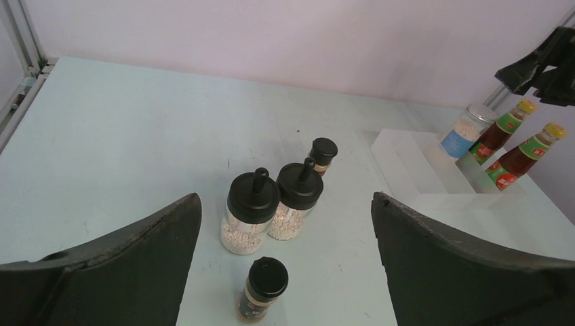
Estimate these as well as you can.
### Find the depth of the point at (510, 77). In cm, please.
47.2

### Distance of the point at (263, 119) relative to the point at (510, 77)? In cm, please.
44.3

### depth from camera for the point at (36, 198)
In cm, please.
38.0

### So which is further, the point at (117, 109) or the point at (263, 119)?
point at (263, 119)

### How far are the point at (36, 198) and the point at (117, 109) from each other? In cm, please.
20.5

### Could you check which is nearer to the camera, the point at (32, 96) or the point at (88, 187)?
point at (88, 187)

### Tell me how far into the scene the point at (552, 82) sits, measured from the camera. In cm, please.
42.1

